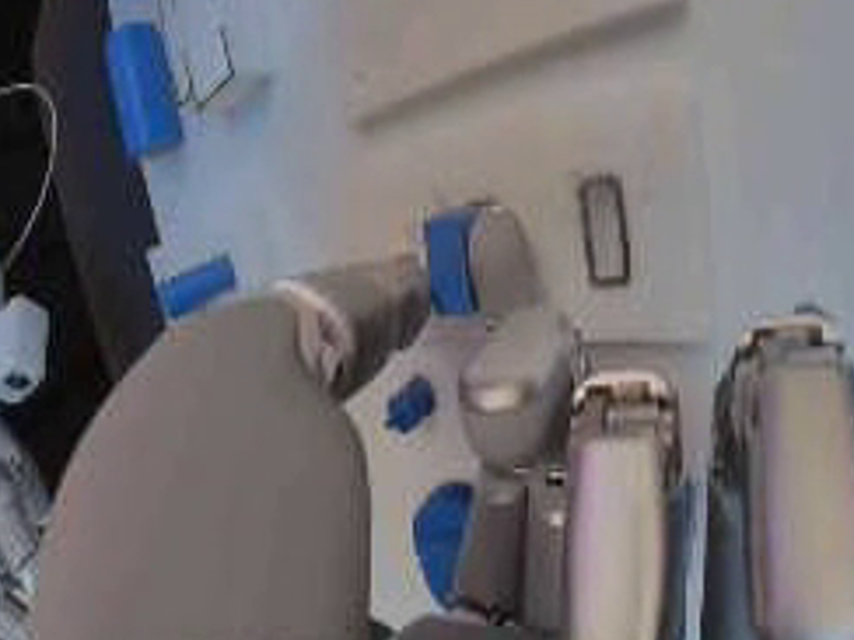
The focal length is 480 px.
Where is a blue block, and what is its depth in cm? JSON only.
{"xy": [141, 82], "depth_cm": 21.5}
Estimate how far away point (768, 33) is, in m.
0.08
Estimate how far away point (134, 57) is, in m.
0.21
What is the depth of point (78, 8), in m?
0.31
